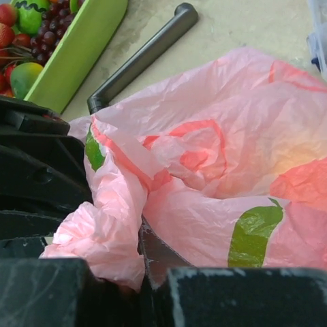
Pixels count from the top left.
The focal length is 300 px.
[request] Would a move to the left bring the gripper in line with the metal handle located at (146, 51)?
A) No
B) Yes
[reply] A
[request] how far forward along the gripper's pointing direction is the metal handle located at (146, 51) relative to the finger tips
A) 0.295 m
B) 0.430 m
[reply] A
